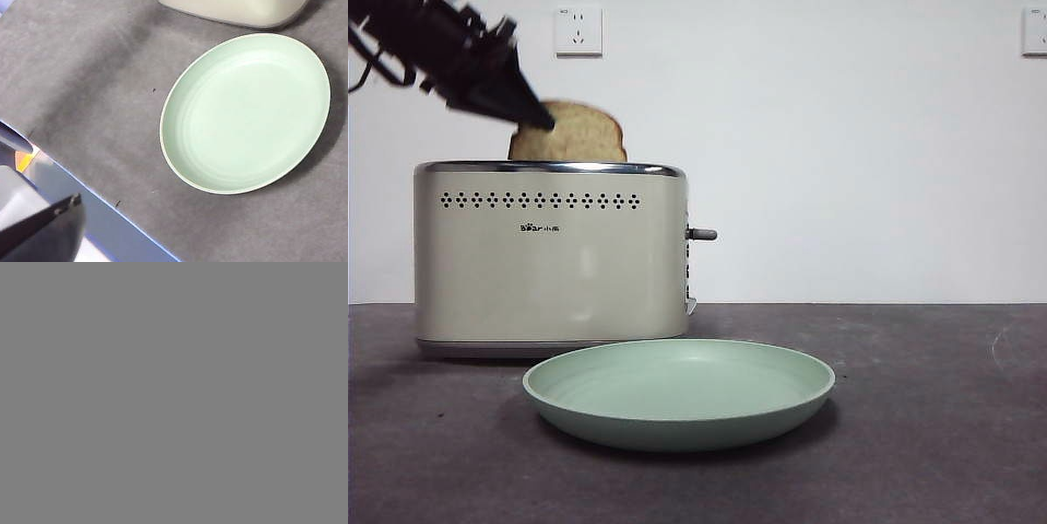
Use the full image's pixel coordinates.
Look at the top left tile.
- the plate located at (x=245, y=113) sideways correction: right 1.0 in
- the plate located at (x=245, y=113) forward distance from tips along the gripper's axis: 12.3 in
